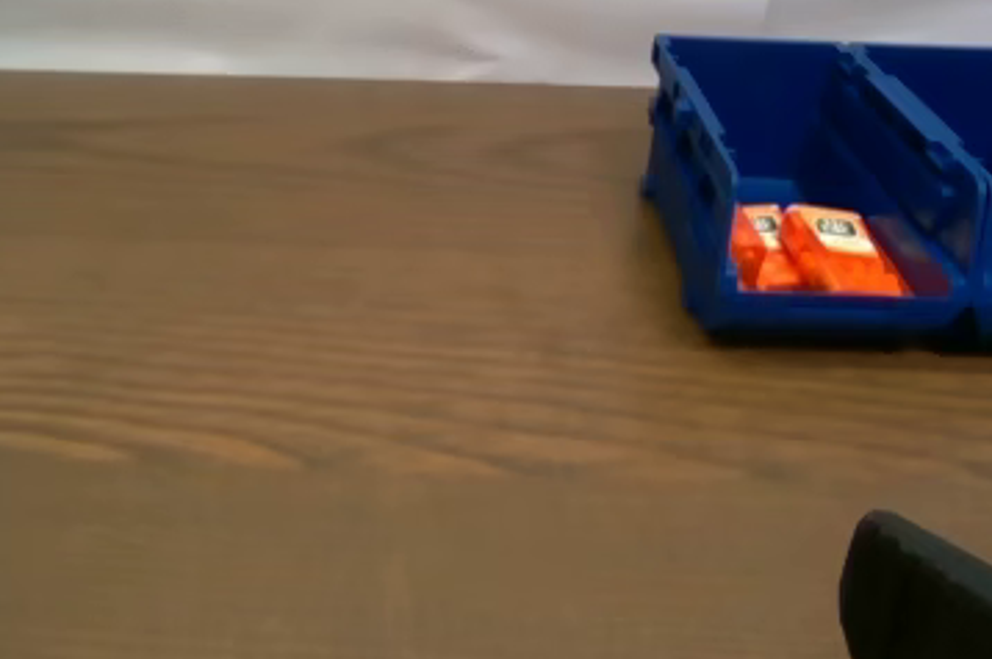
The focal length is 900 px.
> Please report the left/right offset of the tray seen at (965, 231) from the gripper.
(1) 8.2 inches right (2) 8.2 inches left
1
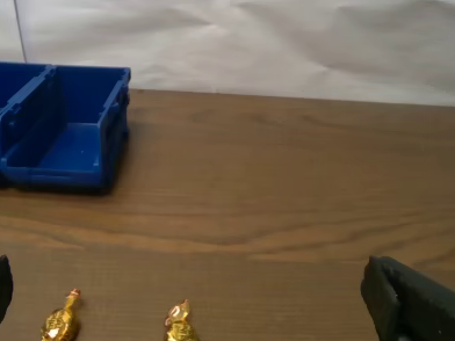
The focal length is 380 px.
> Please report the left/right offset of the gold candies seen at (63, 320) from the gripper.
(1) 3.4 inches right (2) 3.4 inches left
2
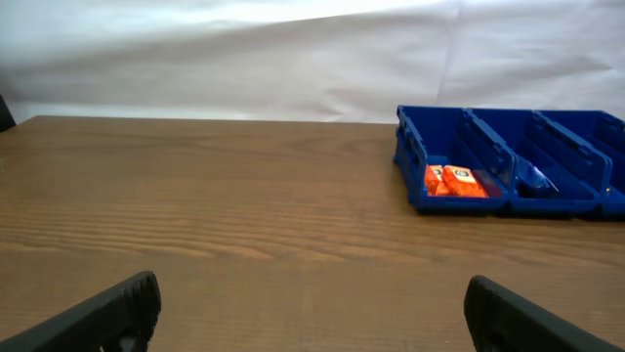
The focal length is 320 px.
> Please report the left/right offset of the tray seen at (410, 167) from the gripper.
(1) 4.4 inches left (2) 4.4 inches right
2
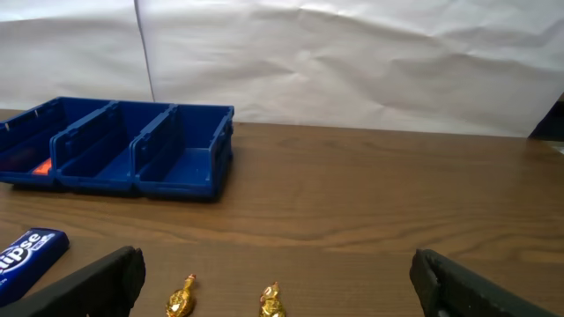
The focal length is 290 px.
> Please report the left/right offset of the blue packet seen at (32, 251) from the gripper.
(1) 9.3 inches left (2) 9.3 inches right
1
